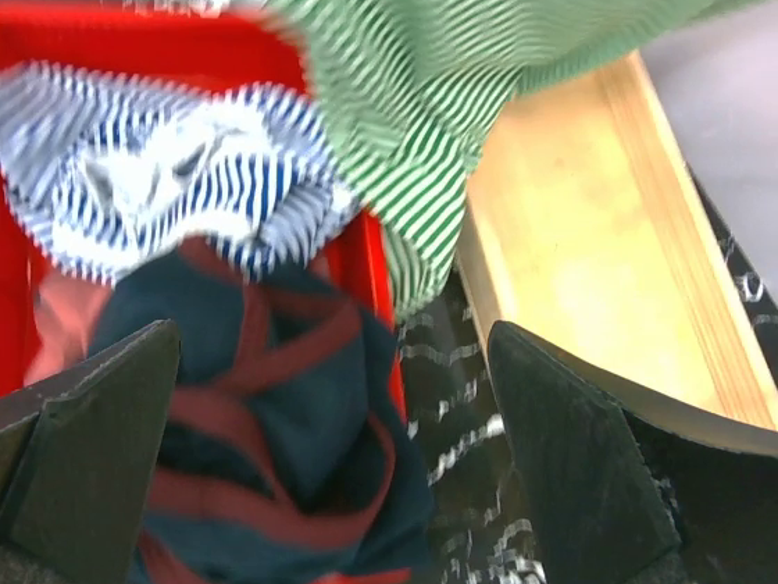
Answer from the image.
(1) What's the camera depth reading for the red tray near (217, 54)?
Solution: ~47.7cm
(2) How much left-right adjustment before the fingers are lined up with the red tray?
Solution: left 10.4cm
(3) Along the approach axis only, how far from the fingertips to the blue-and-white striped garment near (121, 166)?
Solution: ~20.6cm
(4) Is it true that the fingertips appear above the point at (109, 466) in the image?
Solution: yes
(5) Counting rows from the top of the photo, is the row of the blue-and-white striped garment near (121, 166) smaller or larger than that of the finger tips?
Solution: smaller
